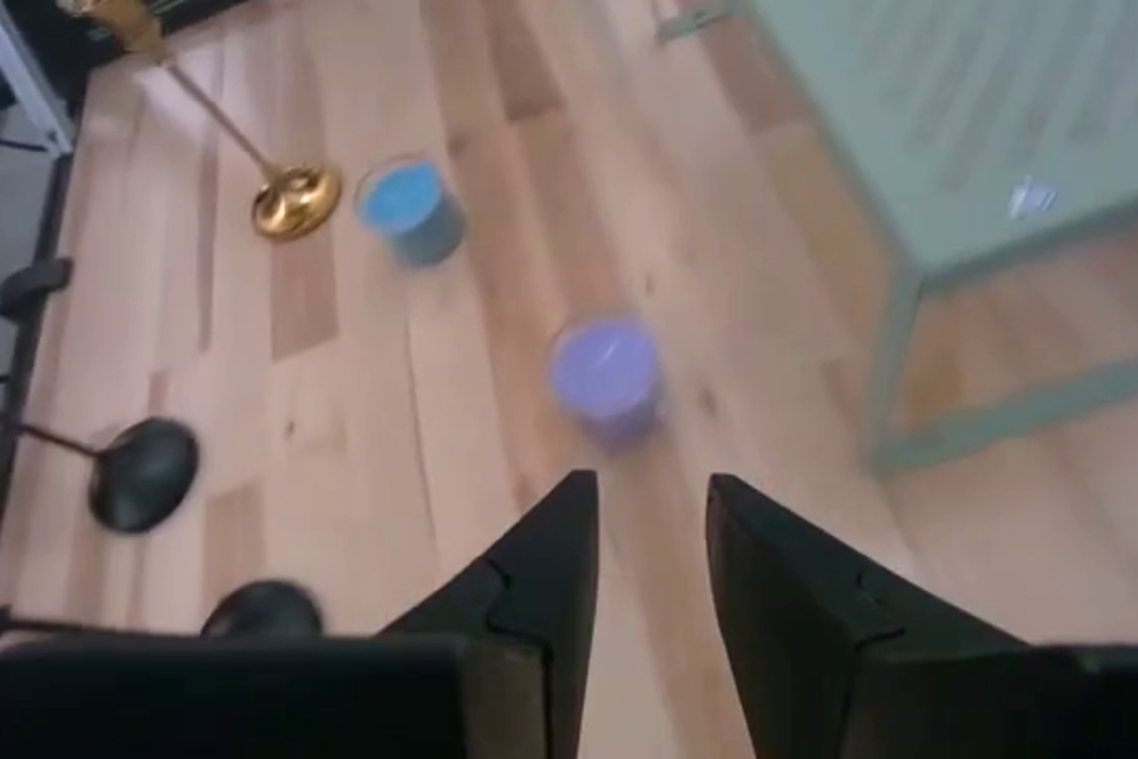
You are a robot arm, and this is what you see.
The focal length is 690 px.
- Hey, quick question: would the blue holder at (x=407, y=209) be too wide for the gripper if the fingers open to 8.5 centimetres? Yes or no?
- no
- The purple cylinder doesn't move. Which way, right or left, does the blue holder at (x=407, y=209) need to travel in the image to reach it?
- right
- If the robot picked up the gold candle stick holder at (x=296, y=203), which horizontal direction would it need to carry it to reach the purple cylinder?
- right
